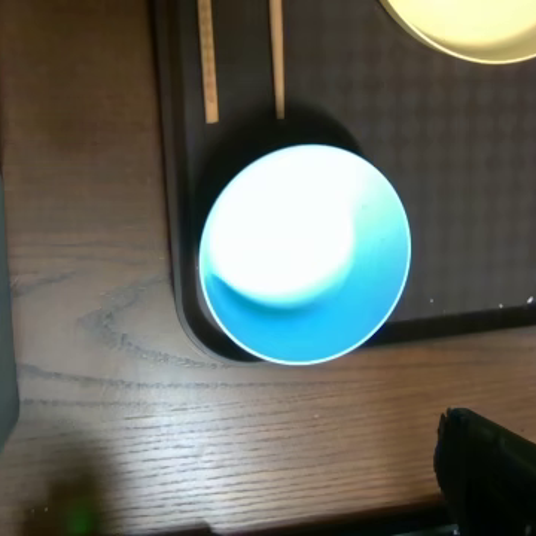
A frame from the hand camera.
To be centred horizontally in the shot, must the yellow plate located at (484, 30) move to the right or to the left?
left
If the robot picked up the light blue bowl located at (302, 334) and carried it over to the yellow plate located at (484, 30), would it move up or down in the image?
up
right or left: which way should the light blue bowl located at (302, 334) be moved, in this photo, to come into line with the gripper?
left
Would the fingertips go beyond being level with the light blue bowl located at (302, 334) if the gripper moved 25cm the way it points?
yep
